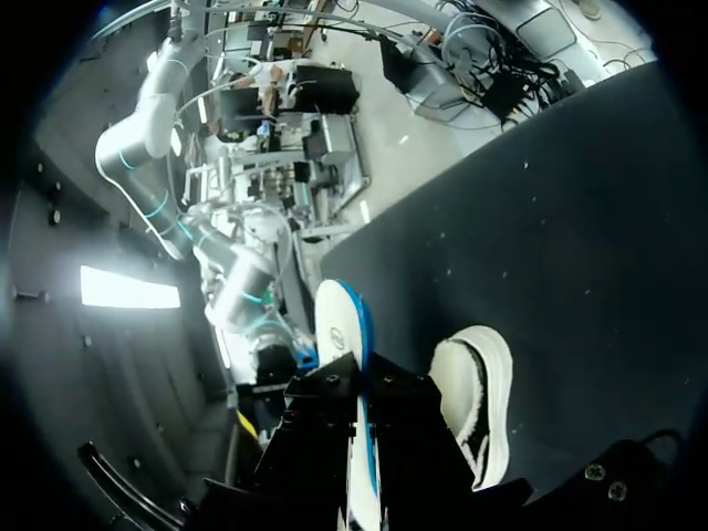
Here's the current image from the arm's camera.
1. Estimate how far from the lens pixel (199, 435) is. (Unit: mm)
Maybe 2723 millimeters.
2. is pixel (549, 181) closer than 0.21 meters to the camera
yes
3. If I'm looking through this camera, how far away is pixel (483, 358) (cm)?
17.8 centimeters or so.
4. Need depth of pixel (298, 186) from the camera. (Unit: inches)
The depth is 122.0 inches.
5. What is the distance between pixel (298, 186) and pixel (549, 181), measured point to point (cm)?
Close to 335.2 centimeters.
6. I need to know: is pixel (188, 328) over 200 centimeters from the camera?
yes
